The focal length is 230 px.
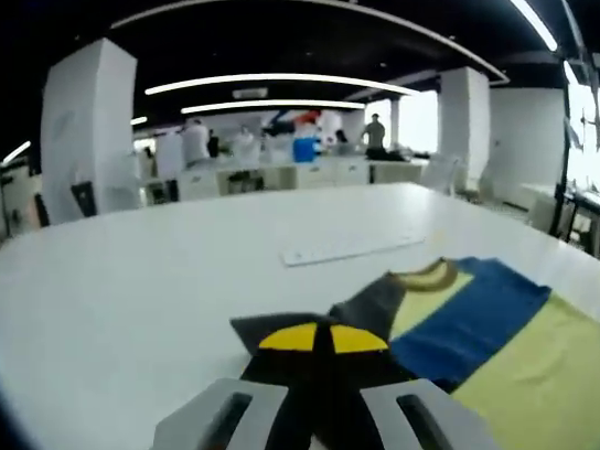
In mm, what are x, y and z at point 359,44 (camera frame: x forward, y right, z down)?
(3081, 941, -3146)

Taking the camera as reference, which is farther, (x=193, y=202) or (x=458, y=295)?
(x=193, y=202)

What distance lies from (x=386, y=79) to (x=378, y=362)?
6285 mm

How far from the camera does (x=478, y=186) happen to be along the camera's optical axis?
9.474 feet

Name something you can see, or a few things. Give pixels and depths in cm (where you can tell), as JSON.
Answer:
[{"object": "garment", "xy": [511, 353]}, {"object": "thin white strip", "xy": [352, 248], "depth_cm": 44.0}]

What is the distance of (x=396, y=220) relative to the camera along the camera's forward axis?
58.6 centimetres

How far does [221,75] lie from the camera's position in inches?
167.72

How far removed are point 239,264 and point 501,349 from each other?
1.362ft

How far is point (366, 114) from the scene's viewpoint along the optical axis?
6.119 m

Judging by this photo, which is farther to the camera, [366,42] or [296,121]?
[296,121]

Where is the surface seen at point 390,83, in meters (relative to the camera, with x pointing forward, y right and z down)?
(4.851, 2.240, -3.645)

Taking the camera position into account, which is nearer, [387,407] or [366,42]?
[387,407]

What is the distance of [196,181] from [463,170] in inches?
165.74

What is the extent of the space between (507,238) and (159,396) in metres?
0.726

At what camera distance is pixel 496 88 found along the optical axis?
111.55 inches

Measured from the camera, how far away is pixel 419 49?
9.278ft

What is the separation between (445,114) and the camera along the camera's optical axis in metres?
3.680

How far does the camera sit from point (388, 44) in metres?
2.926
